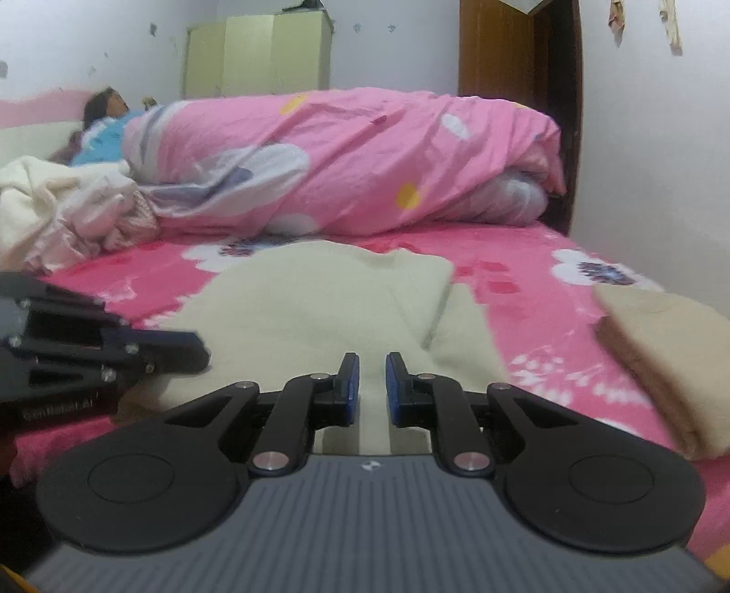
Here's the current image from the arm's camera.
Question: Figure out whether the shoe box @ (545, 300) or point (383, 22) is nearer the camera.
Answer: Not found.

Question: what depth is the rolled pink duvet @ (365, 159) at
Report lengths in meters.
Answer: 0.58

